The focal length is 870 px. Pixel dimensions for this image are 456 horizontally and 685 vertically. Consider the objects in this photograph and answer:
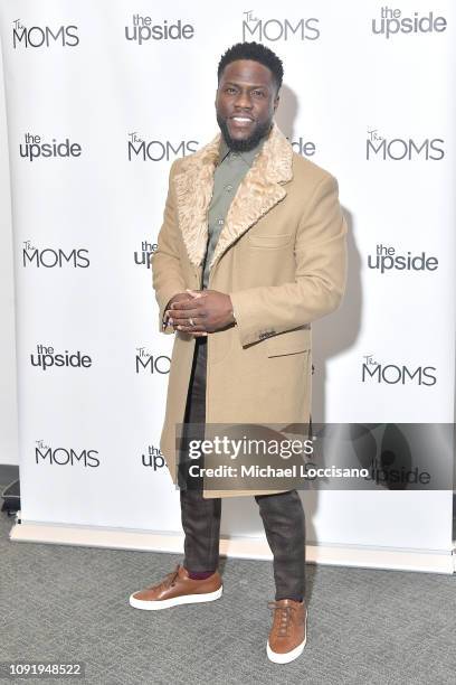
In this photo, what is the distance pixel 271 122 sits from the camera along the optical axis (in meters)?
2.40

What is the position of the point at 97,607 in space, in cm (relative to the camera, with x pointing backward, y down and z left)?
(-277, 84, 41)

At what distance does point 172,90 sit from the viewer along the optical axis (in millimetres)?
2941

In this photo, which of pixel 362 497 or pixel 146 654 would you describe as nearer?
pixel 146 654

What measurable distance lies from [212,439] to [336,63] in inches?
50.9

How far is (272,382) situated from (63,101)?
1325 millimetres

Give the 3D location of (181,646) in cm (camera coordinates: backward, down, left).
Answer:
(-255, 89, 14)

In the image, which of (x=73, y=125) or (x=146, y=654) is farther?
(x=73, y=125)

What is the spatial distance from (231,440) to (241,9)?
1.42 meters

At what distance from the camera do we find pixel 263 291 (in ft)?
7.59

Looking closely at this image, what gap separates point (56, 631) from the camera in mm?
2621

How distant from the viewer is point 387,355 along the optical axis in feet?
9.85

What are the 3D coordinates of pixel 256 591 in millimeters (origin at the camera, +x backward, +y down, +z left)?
(-2896, 826, -95)

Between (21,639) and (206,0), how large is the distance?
6.86 ft

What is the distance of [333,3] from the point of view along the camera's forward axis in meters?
2.79

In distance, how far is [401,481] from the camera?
310cm

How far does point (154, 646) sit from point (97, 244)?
4.52 feet

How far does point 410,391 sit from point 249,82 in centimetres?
124

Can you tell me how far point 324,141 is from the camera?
2.89 metres

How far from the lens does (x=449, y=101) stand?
2785 millimetres

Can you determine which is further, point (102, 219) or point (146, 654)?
point (102, 219)
